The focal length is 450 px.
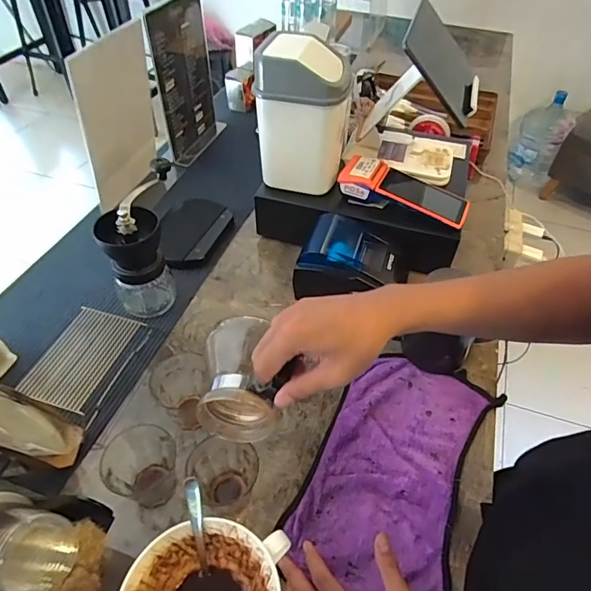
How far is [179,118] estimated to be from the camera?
0.990m

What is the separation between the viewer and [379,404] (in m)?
0.617

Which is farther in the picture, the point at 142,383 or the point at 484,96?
the point at 484,96

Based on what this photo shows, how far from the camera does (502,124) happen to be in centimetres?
116.8

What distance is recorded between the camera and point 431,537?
1.660ft

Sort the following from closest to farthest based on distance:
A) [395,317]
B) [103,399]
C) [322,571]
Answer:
[395,317] → [322,571] → [103,399]

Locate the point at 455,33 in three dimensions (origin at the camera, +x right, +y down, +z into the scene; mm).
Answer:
(593, -974, 1645)

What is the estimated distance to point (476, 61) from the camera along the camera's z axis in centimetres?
145.1

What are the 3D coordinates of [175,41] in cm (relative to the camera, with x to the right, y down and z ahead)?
(-24.3, -51.3, 91.6)

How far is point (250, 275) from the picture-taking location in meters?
0.795

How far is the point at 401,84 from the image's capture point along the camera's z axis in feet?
2.517

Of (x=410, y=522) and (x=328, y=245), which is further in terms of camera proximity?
(x=328, y=245)

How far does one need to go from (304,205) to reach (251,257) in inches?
5.40

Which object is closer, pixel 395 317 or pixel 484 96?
pixel 395 317

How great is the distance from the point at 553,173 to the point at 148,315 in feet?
7.936

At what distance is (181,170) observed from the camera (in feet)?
3.371

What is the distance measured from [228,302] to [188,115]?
0.508 metres

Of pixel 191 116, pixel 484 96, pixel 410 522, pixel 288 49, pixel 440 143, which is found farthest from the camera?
pixel 484 96

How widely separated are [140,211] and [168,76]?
419 mm

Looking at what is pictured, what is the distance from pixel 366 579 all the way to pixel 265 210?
58.1cm

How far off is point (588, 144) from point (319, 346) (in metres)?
2.450

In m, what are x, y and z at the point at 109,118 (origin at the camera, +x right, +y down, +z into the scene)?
(-0.440, -0.419, 1.079)

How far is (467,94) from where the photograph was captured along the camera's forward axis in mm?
801
